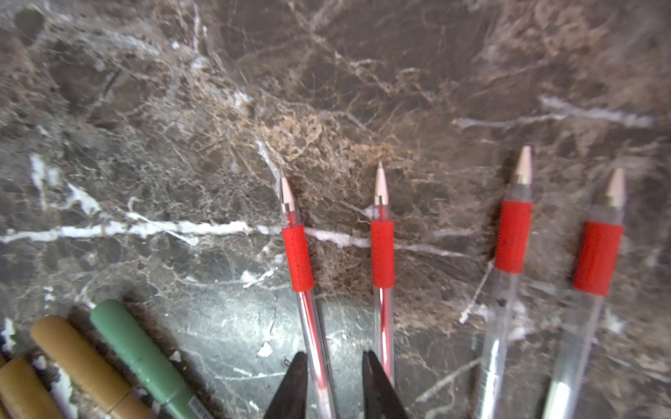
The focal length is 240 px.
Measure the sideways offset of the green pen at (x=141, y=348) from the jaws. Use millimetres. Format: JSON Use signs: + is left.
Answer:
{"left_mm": 101}
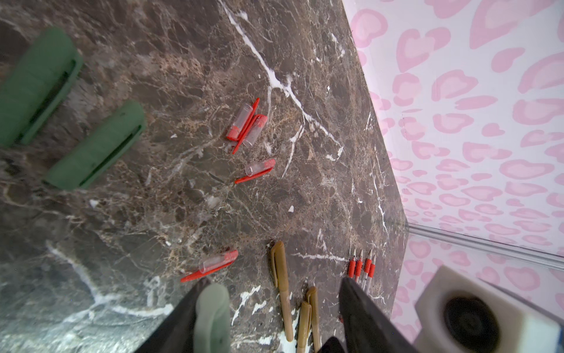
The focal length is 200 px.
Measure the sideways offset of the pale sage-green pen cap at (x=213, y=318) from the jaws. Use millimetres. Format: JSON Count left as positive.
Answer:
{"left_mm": 24}
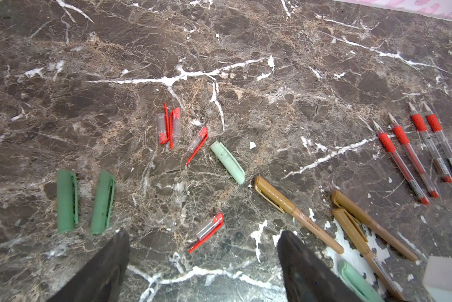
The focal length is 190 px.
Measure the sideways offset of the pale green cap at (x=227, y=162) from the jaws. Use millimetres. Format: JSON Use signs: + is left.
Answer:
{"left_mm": -28}
